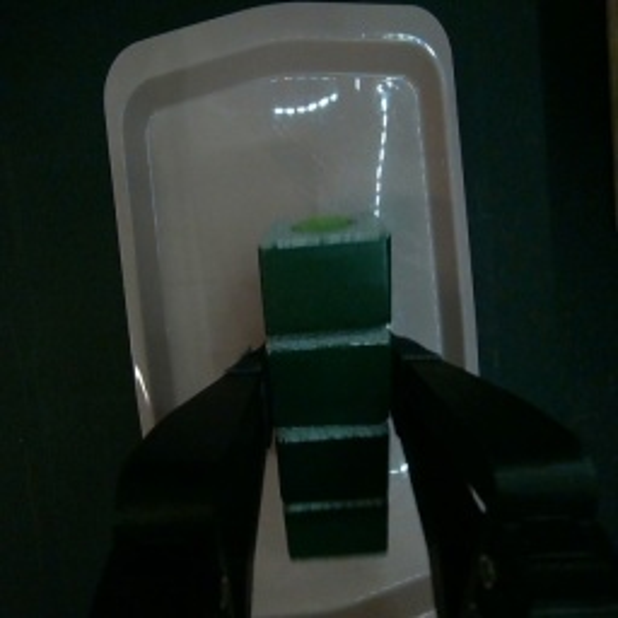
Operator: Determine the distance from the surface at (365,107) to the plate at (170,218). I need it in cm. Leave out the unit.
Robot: 9.9
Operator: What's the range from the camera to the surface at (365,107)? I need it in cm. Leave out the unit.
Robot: 17.8
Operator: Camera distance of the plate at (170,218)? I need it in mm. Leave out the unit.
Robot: 172
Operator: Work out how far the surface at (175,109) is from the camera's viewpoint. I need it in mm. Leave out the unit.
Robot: 172
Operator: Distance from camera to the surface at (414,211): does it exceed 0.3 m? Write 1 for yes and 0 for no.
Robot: 0
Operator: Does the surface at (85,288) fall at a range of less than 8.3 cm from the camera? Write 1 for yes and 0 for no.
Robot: 0
